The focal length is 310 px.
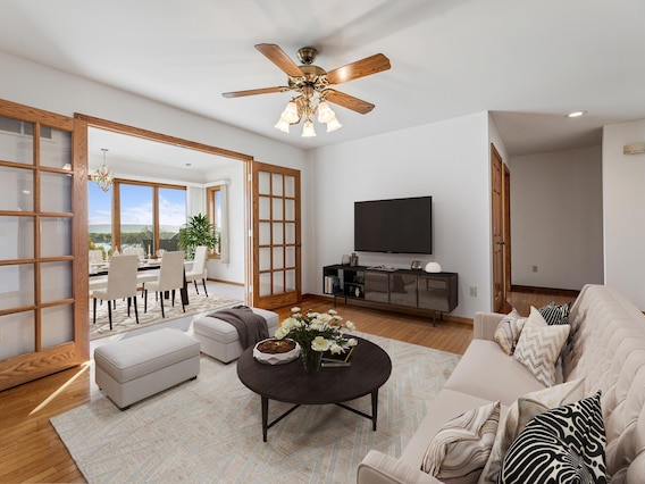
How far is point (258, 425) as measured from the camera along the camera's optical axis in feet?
6.33

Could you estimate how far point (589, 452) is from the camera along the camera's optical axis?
0.79m

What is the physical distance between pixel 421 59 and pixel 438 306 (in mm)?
2705

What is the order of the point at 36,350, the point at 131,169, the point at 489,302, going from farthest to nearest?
the point at 131,169 > the point at 489,302 > the point at 36,350

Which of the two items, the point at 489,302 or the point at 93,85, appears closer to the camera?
the point at 93,85

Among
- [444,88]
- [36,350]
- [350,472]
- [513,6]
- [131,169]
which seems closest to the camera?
[350,472]

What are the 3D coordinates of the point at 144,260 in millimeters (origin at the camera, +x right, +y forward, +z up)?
(-3335, 5681, -351)

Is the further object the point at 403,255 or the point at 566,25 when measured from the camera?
the point at 403,255

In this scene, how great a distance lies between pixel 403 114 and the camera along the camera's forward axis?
3912 millimetres

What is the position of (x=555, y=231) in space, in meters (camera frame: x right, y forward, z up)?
(4.33, 6.04, 0.20)

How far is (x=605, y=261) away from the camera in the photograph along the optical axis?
4.54 meters

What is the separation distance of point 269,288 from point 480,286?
2.96m

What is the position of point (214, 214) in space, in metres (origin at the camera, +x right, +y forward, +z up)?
(-2.73, 7.69, 0.70)

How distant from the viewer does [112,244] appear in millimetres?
6332

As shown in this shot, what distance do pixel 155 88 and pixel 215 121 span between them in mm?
1006

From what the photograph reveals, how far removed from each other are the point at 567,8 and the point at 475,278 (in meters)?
2.82

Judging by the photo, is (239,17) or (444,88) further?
(444,88)

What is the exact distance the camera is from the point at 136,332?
3655 millimetres

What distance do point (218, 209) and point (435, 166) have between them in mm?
5240

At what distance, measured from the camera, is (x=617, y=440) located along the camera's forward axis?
863 mm

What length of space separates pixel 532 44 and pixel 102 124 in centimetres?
378

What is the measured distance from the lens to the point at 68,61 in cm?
250

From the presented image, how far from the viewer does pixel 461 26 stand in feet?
7.26
